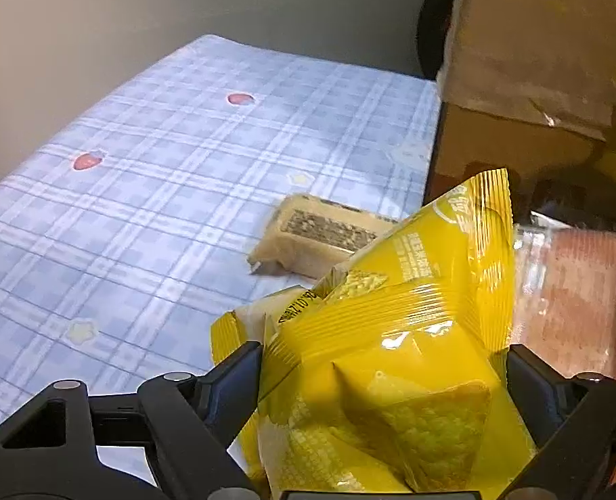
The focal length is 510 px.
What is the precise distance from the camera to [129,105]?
1.455 ft

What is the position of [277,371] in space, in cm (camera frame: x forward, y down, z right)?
(12.0, 2.9, -0.8)

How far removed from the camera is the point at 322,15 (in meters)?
1.252

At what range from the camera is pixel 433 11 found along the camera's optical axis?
1307mm

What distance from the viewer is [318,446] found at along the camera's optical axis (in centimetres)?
10.5

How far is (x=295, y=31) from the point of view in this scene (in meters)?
1.234

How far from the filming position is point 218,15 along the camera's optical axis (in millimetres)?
1087

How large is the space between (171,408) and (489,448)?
6.8 cm

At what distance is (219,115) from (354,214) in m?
0.183

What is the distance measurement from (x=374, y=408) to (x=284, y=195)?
247mm

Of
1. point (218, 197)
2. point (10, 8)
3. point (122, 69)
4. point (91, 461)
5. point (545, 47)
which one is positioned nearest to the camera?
point (91, 461)

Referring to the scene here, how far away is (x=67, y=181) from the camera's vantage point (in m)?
0.347

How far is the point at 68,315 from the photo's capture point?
0.252 m

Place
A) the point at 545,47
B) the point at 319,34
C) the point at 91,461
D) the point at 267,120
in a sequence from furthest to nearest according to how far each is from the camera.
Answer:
the point at 319,34, the point at 267,120, the point at 545,47, the point at 91,461

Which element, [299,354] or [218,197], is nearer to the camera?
[299,354]

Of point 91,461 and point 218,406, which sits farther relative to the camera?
point 218,406

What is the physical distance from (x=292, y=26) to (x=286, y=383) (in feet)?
4.131

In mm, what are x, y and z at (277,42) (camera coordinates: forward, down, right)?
(1226, -530, -92)

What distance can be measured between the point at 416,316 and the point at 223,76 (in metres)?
0.448

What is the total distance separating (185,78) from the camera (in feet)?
1.618

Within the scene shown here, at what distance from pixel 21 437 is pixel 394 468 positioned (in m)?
0.078

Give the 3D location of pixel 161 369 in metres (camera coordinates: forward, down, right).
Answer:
(0.229, 0.056, -0.071)

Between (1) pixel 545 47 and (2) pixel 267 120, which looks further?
(2) pixel 267 120
